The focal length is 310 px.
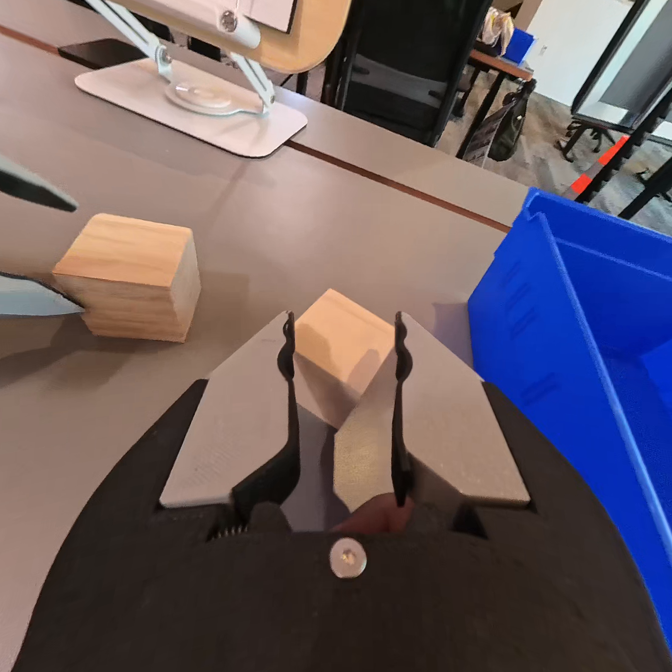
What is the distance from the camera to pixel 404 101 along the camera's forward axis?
1.42 meters

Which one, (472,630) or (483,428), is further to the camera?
(483,428)

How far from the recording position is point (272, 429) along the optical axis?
0.08 metres

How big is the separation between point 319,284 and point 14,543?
218mm

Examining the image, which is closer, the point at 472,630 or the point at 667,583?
the point at 472,630

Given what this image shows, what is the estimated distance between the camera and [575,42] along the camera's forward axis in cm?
446.2

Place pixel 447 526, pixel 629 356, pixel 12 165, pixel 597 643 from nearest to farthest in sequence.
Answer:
pixel 597 643
pixel 447 526
pixel 12 165
pixel 629 356

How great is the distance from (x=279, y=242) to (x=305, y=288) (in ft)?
0.19

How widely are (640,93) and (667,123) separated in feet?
0.25

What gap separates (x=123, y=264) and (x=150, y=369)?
0.06 m

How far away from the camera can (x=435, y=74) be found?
1.31m

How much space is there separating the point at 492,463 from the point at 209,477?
6.2 centimetres

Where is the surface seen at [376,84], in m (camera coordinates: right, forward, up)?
(0.180, 1.394, 1.101)

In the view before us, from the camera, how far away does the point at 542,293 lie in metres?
0.17

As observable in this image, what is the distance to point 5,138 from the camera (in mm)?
280

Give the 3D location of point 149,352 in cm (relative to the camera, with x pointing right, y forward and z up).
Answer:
(-11.3, 19.2, -1.0)

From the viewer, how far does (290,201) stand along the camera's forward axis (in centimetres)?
32.1

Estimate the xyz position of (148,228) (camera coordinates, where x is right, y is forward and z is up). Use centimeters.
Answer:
(-10.6, 18.3, 6.1)

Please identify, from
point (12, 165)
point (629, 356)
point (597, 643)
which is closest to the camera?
point (597, 643)

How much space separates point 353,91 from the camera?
4.708 ft

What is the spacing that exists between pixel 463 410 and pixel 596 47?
7074 millimetres

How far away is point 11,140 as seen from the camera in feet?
0.92

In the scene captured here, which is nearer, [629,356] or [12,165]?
[12,165]
